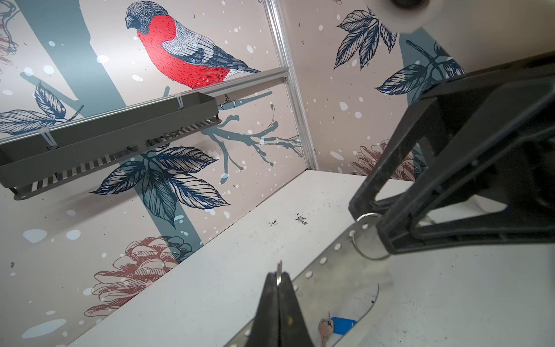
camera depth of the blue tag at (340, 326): 0.307 meters
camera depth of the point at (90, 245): 0.495 meters
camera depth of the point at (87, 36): 0.472 meters
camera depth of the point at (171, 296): 0.478 meters
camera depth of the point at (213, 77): 0.659 meters
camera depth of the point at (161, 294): 0.496 meters
